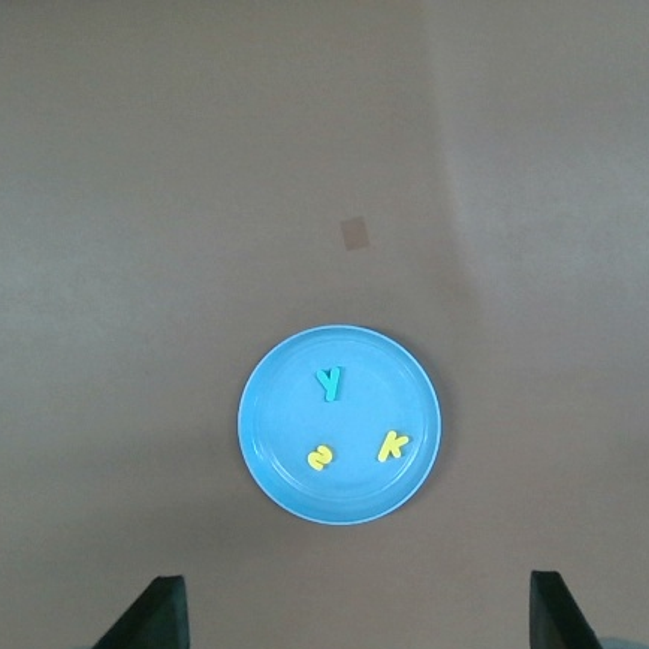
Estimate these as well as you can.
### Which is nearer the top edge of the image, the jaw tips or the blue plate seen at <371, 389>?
the blue plate seen at <371, 389>

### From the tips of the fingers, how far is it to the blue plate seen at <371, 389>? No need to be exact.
17 in

